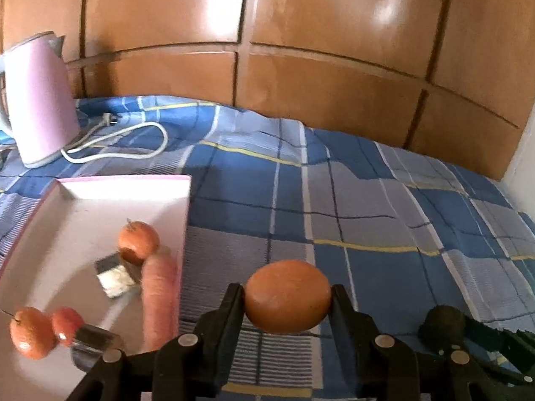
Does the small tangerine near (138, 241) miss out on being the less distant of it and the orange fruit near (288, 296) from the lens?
yes

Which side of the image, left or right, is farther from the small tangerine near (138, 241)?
right

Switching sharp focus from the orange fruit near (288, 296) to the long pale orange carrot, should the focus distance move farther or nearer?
farther

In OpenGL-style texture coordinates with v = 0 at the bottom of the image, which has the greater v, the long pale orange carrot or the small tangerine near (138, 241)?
the small tangerine

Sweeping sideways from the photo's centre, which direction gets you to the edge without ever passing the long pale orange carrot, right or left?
right

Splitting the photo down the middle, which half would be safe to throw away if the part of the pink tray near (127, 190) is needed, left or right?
right

